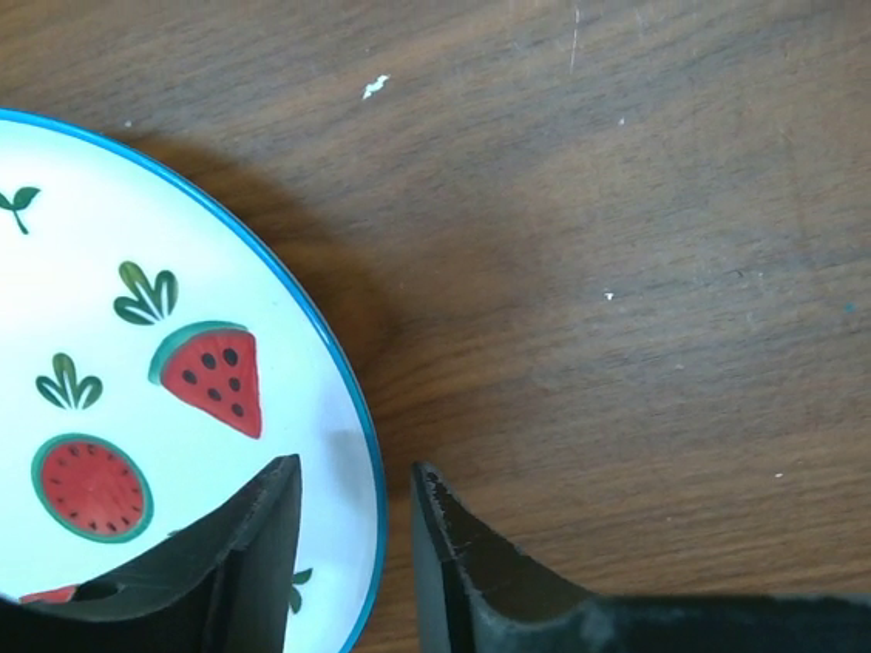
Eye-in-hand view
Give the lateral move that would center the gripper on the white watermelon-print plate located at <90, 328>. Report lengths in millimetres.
left by 78 mm
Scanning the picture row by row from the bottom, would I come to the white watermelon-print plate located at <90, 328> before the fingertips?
no
